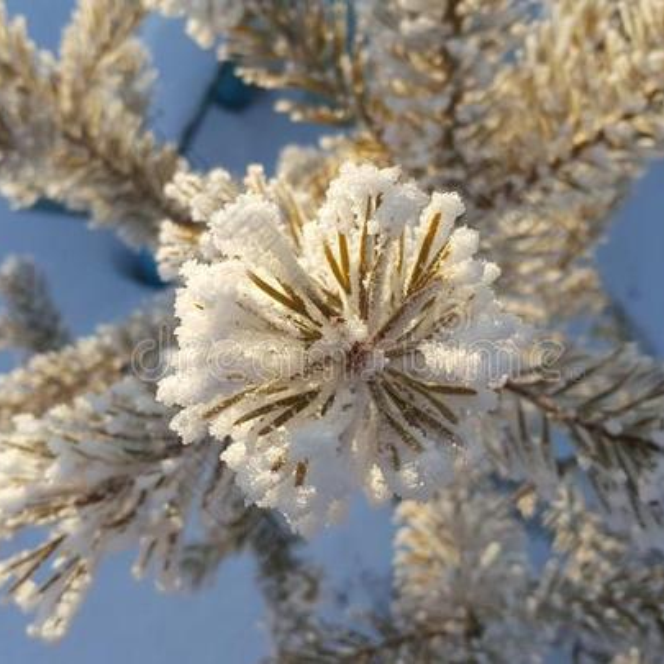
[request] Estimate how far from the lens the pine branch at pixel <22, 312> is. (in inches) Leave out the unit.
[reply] 17.9
